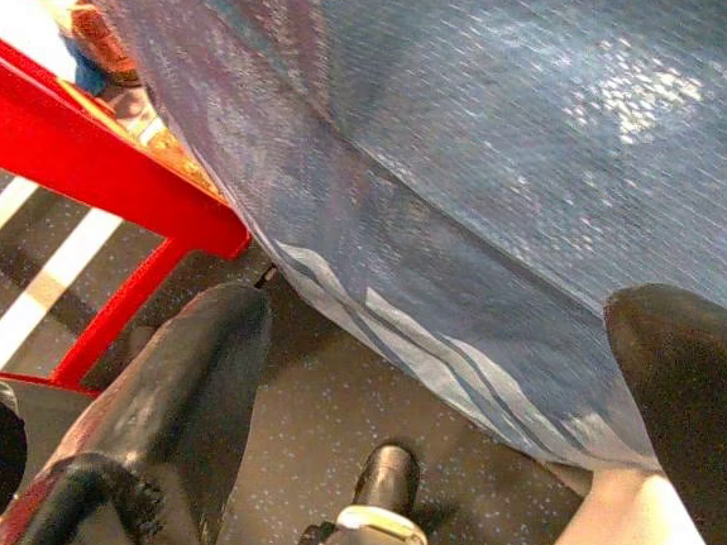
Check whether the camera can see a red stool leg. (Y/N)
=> Y
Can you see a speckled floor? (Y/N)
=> Y
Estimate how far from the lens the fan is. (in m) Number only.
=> not in the image
